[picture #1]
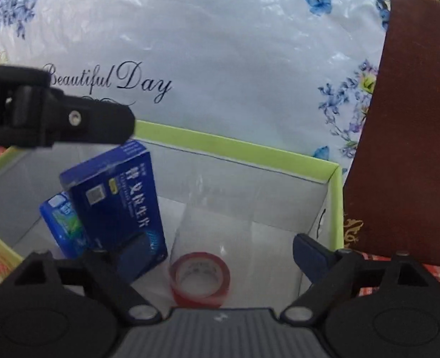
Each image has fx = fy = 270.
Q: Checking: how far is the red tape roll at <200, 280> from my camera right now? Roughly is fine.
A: Roughly 195 mm.
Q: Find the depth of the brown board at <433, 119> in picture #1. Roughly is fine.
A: Roughly 152 mm.
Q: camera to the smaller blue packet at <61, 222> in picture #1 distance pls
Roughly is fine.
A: Roughly 174 mm.
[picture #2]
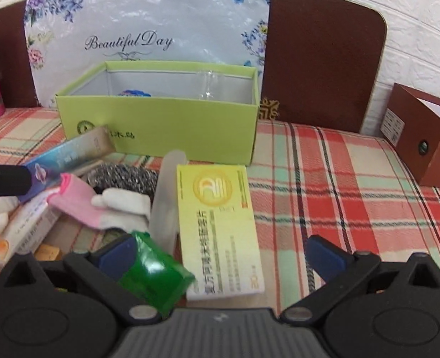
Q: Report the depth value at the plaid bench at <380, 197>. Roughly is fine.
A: Roughly 317 mm.
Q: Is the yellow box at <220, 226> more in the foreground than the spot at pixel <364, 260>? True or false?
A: False.
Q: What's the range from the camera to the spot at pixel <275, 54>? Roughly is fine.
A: Roughly 401 mm.
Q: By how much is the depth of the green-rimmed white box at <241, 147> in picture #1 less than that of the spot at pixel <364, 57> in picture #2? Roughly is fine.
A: 168 mm.
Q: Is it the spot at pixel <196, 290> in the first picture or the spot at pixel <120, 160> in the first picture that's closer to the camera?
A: The spot at pixel <120, 160> in the first picture.
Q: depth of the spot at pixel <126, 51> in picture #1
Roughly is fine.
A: Roughly 197 mm.
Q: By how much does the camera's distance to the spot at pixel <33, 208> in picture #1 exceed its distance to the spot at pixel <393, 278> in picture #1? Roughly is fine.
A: Roughly 162 mm.
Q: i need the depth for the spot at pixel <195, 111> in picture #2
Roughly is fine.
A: Roughly 304 mm.
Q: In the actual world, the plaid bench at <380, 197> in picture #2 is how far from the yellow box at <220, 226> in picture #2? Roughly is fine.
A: Roughly 241 mm.
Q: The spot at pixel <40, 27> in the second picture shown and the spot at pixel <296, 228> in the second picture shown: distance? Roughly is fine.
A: Roughly 577 mm.
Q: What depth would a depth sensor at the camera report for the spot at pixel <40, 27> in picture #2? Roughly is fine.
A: Roughly 373 mm.
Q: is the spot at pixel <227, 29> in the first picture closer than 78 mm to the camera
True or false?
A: False.
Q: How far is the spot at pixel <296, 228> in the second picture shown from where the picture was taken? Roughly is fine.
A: Roughly 280 mm.
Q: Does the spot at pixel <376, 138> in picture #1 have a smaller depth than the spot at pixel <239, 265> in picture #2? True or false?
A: True.
